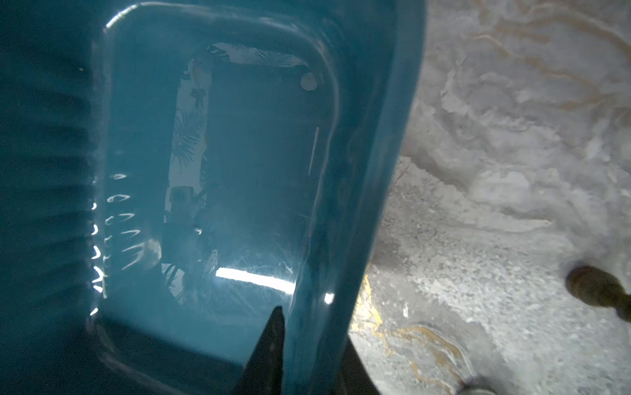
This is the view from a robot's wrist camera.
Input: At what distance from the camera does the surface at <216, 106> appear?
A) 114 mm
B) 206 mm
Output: A)
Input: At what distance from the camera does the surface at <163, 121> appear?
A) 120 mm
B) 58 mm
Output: A)
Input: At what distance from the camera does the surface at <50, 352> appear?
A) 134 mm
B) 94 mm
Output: A)
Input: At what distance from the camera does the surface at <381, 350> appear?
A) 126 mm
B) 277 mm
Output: A)
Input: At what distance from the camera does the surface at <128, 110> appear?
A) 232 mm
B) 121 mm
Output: B)
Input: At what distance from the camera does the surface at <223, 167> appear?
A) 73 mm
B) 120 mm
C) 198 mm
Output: B)
